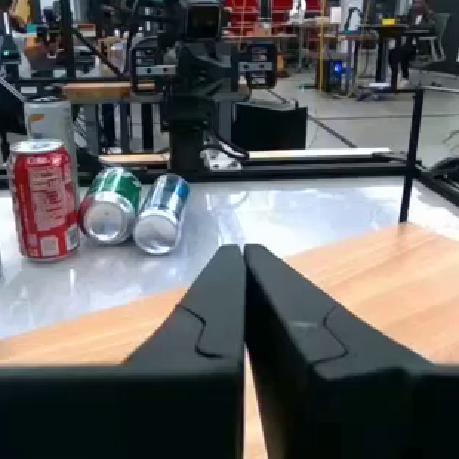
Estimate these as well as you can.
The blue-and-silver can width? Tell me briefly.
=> The estimated width of the blue-and-silver can is 1.9 inches.
